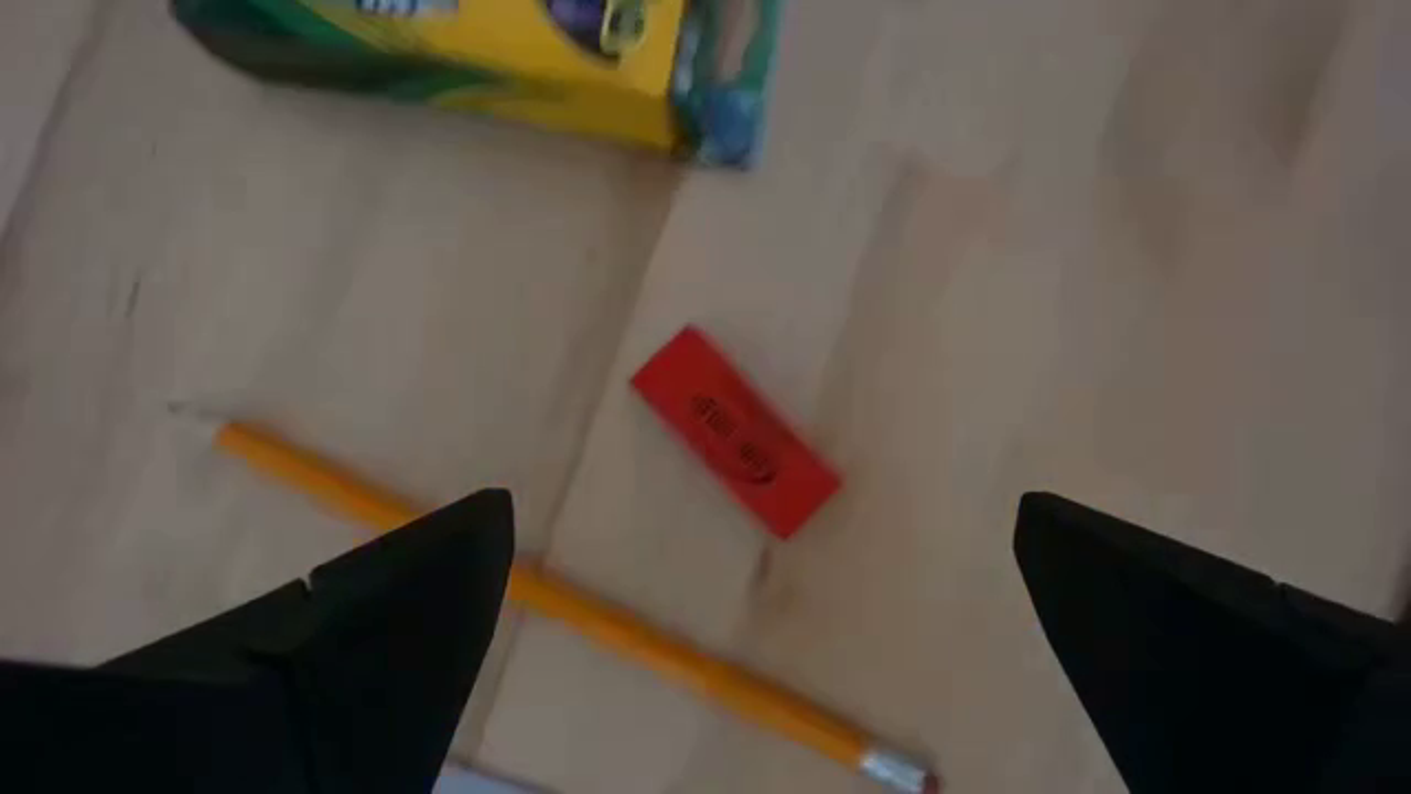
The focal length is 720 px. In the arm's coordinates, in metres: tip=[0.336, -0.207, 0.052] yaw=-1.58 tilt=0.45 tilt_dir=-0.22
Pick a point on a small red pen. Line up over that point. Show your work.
Small red pen: at (735, 462)
Where the gripper would land: (736, 509)
Offset right in the image ≈ 0.000 m
Offset up in the image ≈ 0.010 m
Image right, in the arm's axes = (cos(yaw), sin(yaw)) = (cos(-1.58), sin(-1.58)) = (-0.009, -1.000)
Image up, in the arm's axes = (-sin(yaw), cos(yaw)) = (1.000, -0.009)
Move = offset right · image right + offset up · image up = 0.000 · (-0.009, -1.000) + 0.010 · (1.000, -0.009) = (0.010, 0.000) m
Goal = tip + move = (0.336, -0.207) + (0.010, 0.000) = (0.346, -0.207) m
Distance to move = √(0.010² + 0.000²) = 0.010 m
Lined up before the move (within 0.02 m)? 0.010 < 0.02, so yes
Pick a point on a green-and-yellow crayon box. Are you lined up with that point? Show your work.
Green-and-yellow crayon box: at (477, 51)
Where the gripper would land: (736, 509)
Offset right in the image ≈ -0.053 m
Offset up in the image ≈ 0.090 m
Image right, in the arm's axes = (cos(yaw), sin(yaw)) = (cos(-1.58), sin(-1.58)) = (-0.009, -1.000)
Image up, in the arm's axes = (-sin(yaw), cos(yaw)) = (1.000, -0.009)
Move = offset right · image right + offset up · image up = -0.053 · (-0.009, -1.000) + 0.090 · (1.000, -0.009) = (0.090, 0.052) m
Goal = tip + move = (0.336, -0.207) + (0.090, 0.052) = (0.426, -0.155) m
Distance to move = √(0.090² + 0.052²) = 0.104 m
Lined up (within 0.02 m)? 0.104 ≥ 0.02, so no
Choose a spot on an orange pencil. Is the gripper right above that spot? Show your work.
Orange pencil: at (552, 601)
Where the gripper would land: (736, 509)
Offset right in the image ≈ -0.040 m
Offset up in the image ≈ -0.019 m
Image right, in the arm's axes = (cos(yaw), sin(yaw)) = (cos(-1.58), sin(-1.58)) = (-0.009, -1.000)
Image up, in the arm's axes = (-sin(yaw), cos(yaw)) = (1.000, -0.009)
Move = offset right · image right + offset up · image up = -0.040 · (-0.009, -1.000) + (-0.019) · (1.000, -0.009) = (-0.019, 0.040) m
Goal = tip + move = (0.336, -0.207) + (-0.019, 0.040) = (0.317, -0.167) m
Distance to move = √((-0.019)² + 0.040²) = 0.044 m
Lined up (within 0.02 m)? 0.044 ≥ 0.02, so no
